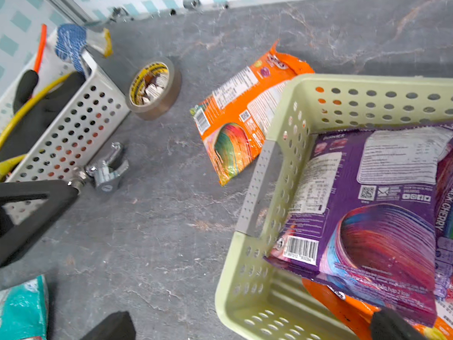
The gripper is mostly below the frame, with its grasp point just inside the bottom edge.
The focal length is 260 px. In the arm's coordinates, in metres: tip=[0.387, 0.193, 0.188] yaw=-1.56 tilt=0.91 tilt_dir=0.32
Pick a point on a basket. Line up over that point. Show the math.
Basket: at (291, 315)
Going straight down, the gripper lands at: (319, 313)
Gap right in the image ≈ -0.028 m
Gap up in the image ≈ -0.002 m
Image right, in the arm's axes = (cos(yaw), sin(yaw)) = (cos(-1.56), sin(-1.56)) = (0.011, -1.000)
Image up, in the arm's axes = (-sin(yaw), cos(yaw)) = (1.000, 0.011)
Move = gap right · image right + gap up · image up = -0.028 · (0.011, -1.000) + (-0.002) · (1.000, 0.011) = (-0.002, 0.028) m
Goal = tip + move = (0.387, 0.193) + (-0.002, 0.028) = (0.385, 0.221) m
Length of the move = √((-0.002)² + 0.028²) = 0.028 m
Lined up already (within 0.02 m)? 0.028 ≥ 0.02, so no
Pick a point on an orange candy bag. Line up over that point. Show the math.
Orange candy bag: at (235, 115)
Going straight down, the gripper lands at: (319, 313)
Gap right in the image ≈ -0.078 m
Gap up in the image ≈ 0.209 m
Image right, in the arm's axes = (cos(yaw), sin(yaw)) = (cos(-1.56), sin(-1.56)) = (0.011, -1.000)
Image up, in the arm's axes = (-sin(yaw), cos(yaw)) = (1.000, 0.011)
Move = gap right · image right + gap up · image up = -0.078 · (0.011, -1.000) + 0.209 · (1.000, 0.011) = (0.208, 0.080) m
Goal = tip + move = (0.387, 0.193) + (0.208, 0.080) = (0.595, 0.273) m
Length of the move = √(0.208² + 0.080²) = 0.223 m
Lined up already (within 0.02 m)? 0.223 ≥ 0.02, so no
